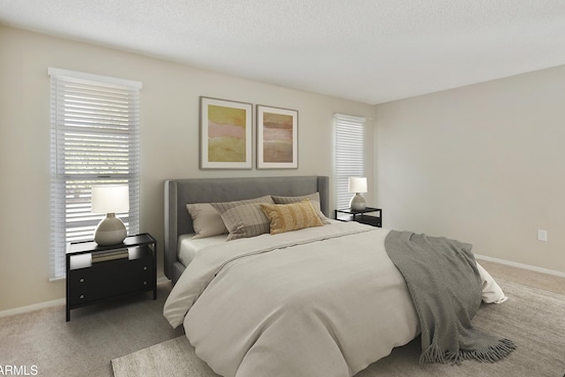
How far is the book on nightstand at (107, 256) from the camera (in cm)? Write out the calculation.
Endpoints: (91, 258), (128, 252)
Real size ~ 33.9 cm
Size in the image = sqrt((128 - 91)**2 + (258 - 252)**2) = 37 px
Focal length ~ 300 px
Depth = focal length * real size / size in the image = 300 * 33.9 / 37 = 274.9 cm
